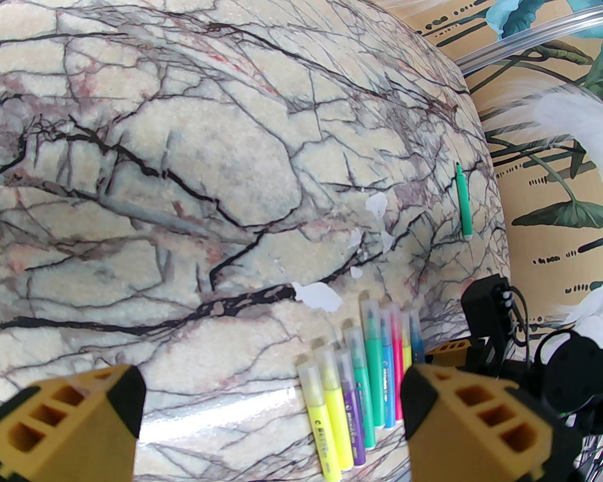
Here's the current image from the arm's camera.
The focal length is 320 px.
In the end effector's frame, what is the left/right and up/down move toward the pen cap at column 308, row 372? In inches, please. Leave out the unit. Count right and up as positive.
1.3, -4.2
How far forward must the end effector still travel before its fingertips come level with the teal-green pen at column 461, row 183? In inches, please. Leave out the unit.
12.8
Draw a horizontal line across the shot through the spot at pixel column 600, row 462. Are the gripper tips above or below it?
above
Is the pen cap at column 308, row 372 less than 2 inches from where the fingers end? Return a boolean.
false
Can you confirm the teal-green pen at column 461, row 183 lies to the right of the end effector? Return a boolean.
true
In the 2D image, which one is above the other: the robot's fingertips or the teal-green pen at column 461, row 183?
the teal-green pen at column 461, row 183
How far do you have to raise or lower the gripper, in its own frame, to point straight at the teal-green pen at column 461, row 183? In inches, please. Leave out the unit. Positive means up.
-1.6
